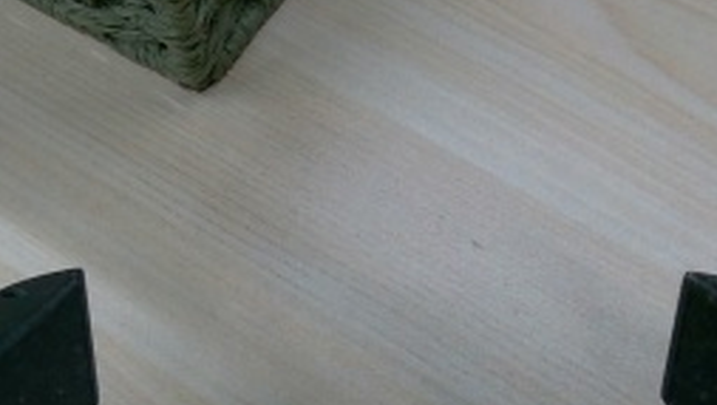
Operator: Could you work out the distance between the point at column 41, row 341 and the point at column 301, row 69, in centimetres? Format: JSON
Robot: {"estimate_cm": 10.9}
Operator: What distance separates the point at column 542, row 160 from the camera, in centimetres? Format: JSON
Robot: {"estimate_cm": 15.5}
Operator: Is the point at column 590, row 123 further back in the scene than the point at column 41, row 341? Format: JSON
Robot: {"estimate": true}
